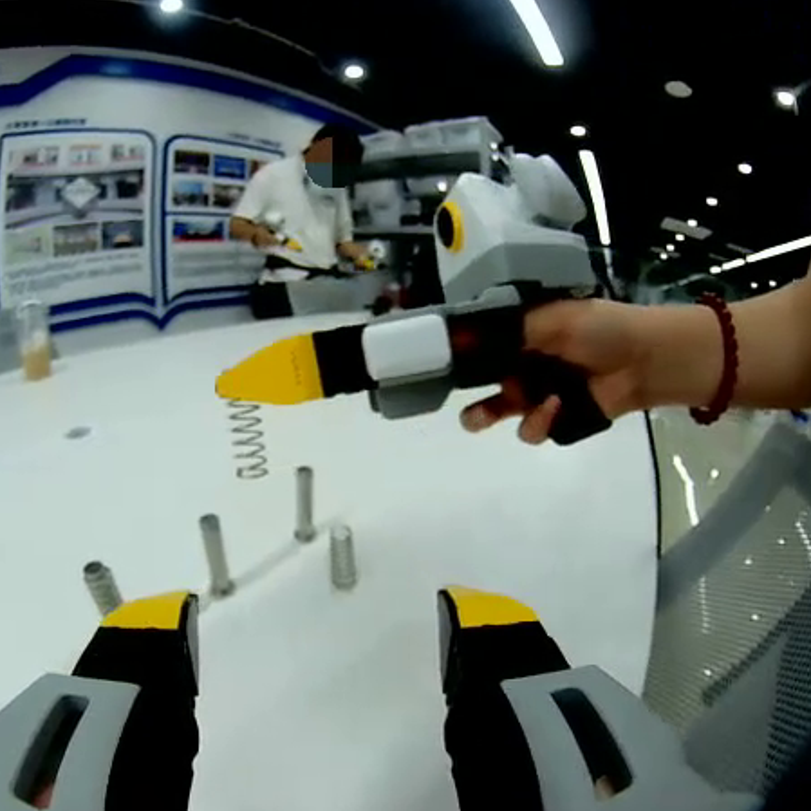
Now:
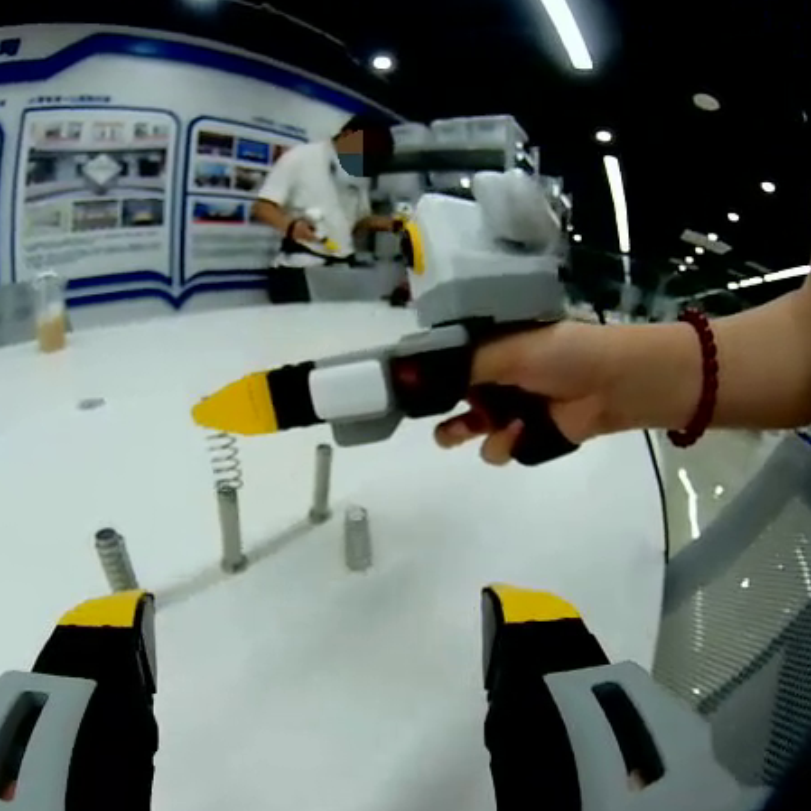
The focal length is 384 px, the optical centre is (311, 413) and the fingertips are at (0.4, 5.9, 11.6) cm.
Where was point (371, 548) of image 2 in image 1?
[356, 566]
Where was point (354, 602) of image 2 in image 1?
[342, 618]
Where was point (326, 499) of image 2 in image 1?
[310, 520]
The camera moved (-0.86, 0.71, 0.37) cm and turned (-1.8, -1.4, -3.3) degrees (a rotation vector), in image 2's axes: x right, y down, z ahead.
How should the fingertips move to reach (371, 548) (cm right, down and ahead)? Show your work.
In image 1: (356, 566)
Lens distortion: too large to triangulate
Depth by eye ≈ 24.7 cm
Right of the camera ≈ 4.1 cm
Down from the camera ≈ 9.2 cm
From the fingertips = (right, down, depth) − fingertips = (4.1, 9.2, 24.7) − (0.4, 5.9, 11.6) = (3.7, 3.3, 13.1) cm
Between the fingers? no
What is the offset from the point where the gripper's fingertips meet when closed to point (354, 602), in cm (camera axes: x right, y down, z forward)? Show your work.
In image 1: (342, 618)
Lens distortion: too large to triangulate
Depth by eye ≈ 20.4 cm
Right of the camera ≈ 2.6 cm
Down from the camera ≈ 11.0 cm
From the fingertips = (right, down, depth) − fingertips = (2.6, 11.0, 20.4) − (0.4, 5.9, 11.6) = (2.2, 5.1, 8.8) cm
Between the fingers? no
